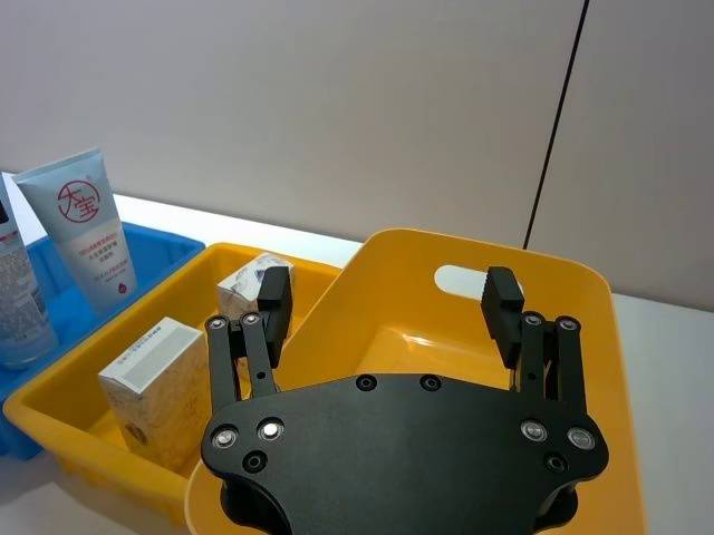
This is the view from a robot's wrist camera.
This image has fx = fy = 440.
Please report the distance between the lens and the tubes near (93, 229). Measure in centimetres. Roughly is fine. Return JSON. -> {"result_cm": 38}
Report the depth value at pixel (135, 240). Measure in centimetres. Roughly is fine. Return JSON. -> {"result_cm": 50}
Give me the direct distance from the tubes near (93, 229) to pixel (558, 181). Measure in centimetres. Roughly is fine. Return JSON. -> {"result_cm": 45}
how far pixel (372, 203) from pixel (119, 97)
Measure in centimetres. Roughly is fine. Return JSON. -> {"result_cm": 41}
